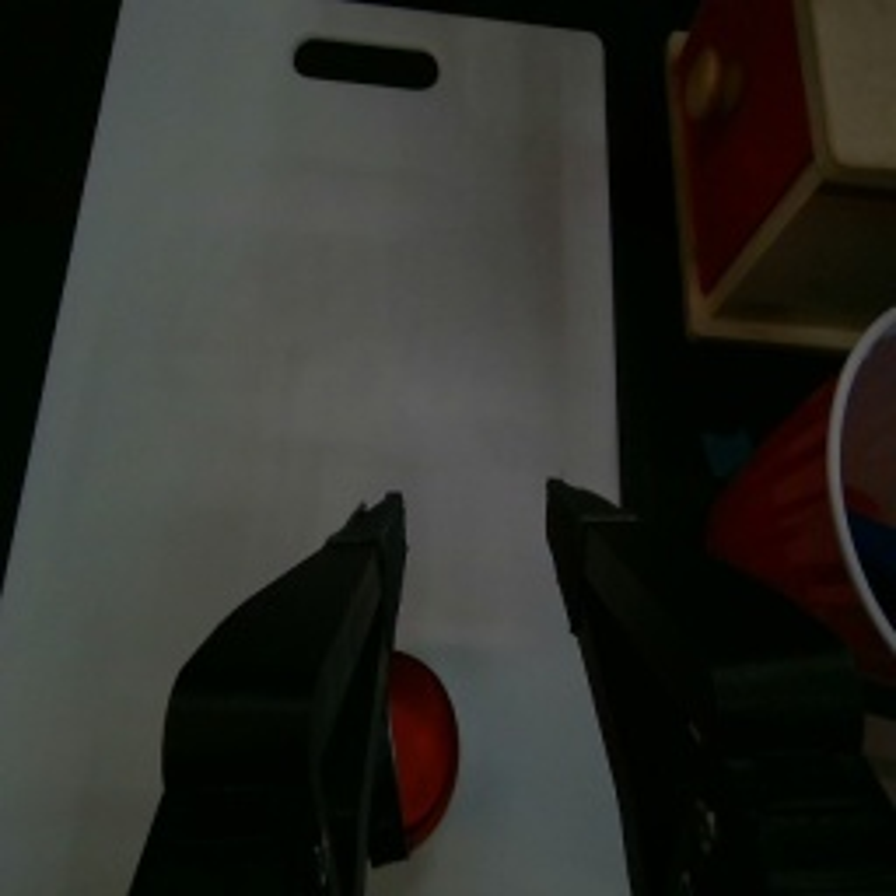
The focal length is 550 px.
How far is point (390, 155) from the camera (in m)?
0.29
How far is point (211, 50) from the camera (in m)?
0.30
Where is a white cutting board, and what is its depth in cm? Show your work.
Position in the image: (292, 302)
Opposite edges: (36, 447), (614, 447)
Size in the image = 614 − 36 = 578 px
Physical size ≈ 27.1 cm
Distance from the camera = focal length × physical size ÷ size in the image = 550 × 27.1 ÷ 578 = 25.8 cm
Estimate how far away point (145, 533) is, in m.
0.24
